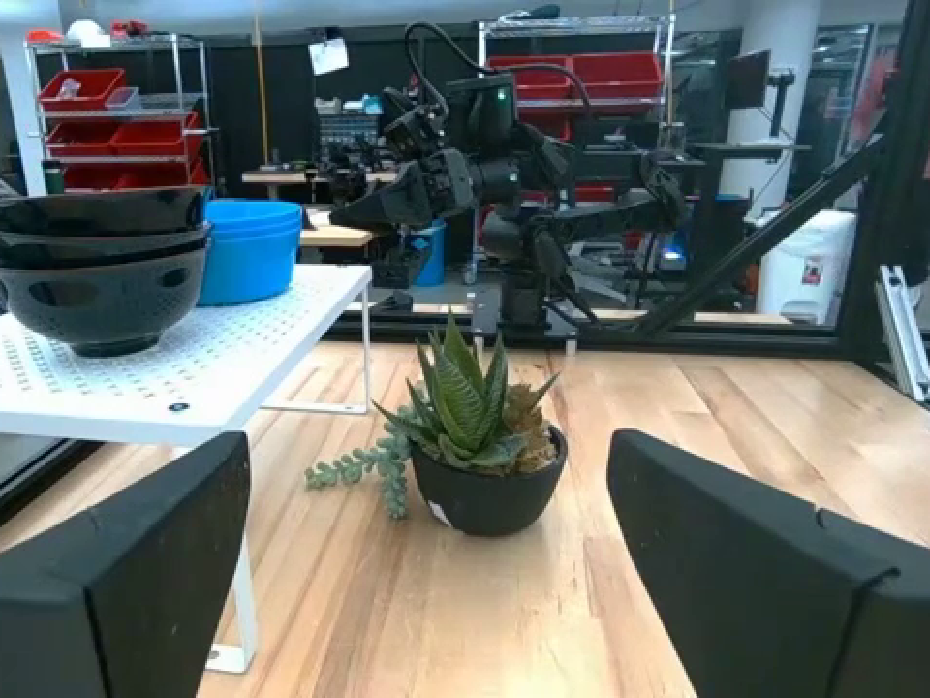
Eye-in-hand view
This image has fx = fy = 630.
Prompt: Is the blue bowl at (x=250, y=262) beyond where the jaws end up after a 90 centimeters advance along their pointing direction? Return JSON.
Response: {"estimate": false}

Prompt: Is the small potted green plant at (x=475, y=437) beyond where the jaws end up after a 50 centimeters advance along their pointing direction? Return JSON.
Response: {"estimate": false}

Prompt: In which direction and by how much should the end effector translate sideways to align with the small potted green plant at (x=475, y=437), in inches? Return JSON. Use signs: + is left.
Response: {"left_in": -1.8}

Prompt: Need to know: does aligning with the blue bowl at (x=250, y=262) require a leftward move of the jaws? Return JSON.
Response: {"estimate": true}

